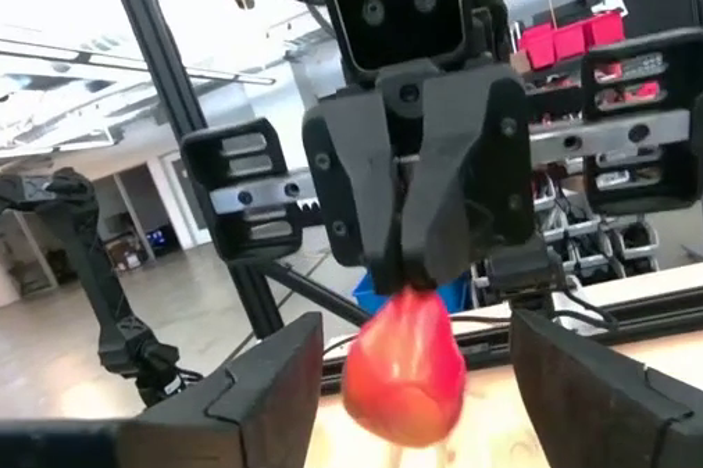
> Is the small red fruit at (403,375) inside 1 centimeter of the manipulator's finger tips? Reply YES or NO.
NO.
